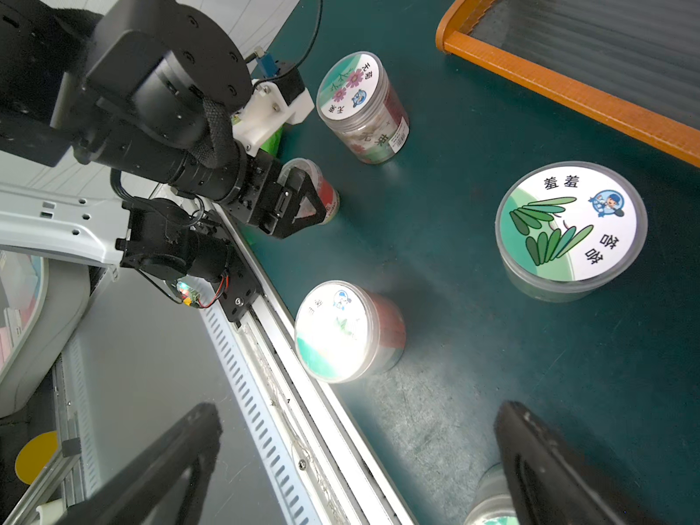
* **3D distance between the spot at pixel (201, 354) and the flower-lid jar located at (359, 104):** 41.5 cm.
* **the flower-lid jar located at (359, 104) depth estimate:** 30.5 cm.
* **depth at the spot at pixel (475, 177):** 32.2 cm.
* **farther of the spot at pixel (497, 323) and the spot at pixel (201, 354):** The spot at pixel (201, 354).
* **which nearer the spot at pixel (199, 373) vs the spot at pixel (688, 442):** The spot at pixel (688, 442).
